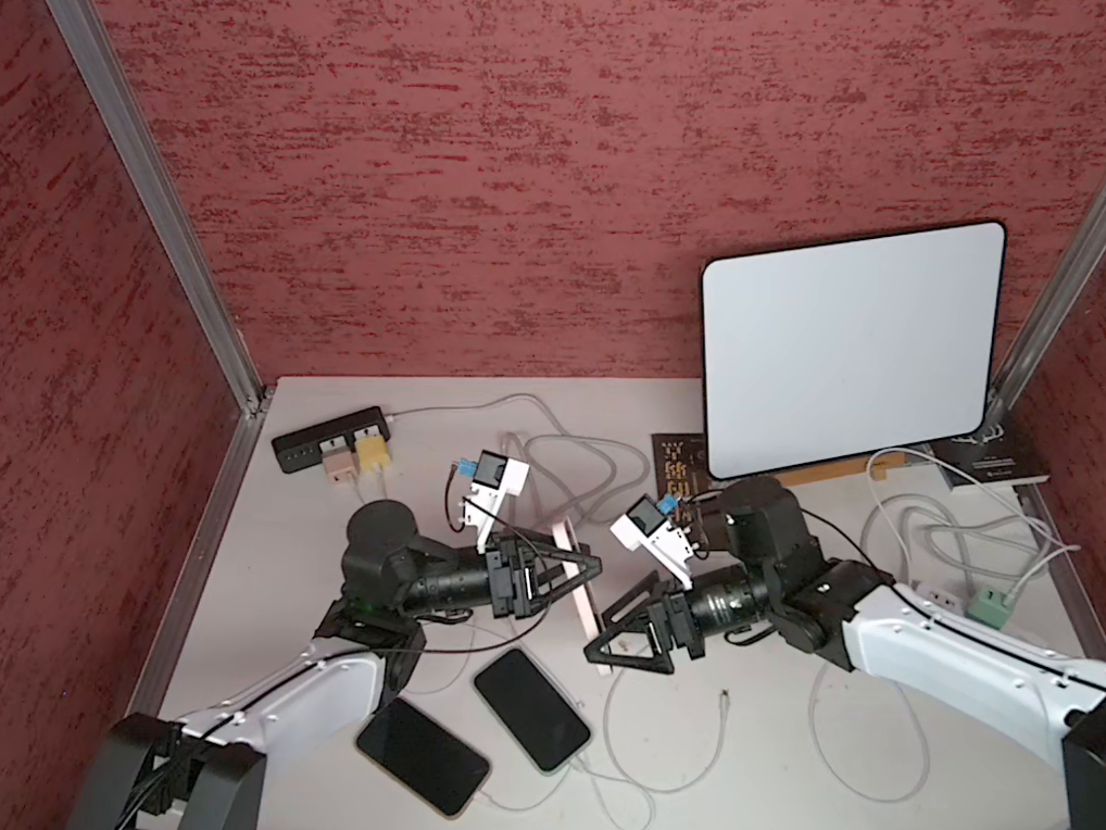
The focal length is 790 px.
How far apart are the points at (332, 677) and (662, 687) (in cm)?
45.3
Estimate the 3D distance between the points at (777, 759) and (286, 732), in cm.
56.3
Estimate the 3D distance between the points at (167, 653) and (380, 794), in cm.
36.0
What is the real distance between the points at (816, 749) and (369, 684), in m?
0.524
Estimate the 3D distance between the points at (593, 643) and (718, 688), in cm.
29.0
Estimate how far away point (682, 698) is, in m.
0.923
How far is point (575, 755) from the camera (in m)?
0.866
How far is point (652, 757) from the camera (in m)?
0.877
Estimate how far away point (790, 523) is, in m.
0.664
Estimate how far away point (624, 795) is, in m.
0.850
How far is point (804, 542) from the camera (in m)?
0.671
